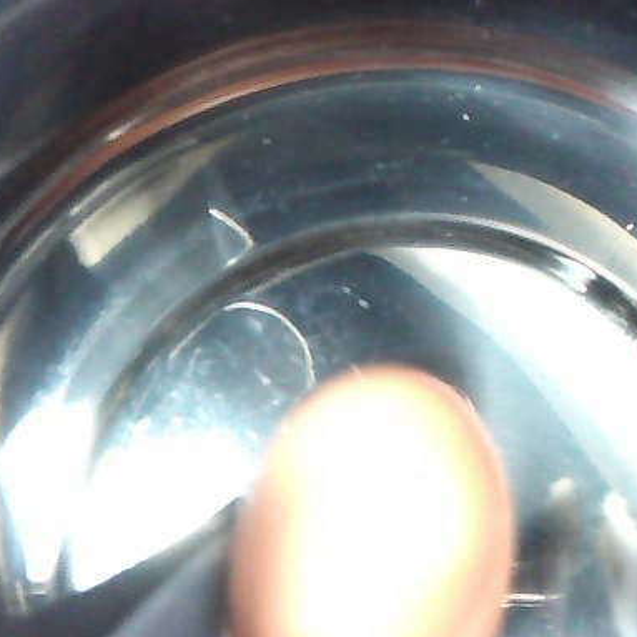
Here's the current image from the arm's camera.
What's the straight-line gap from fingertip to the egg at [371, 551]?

Looks like 3.4 cm.

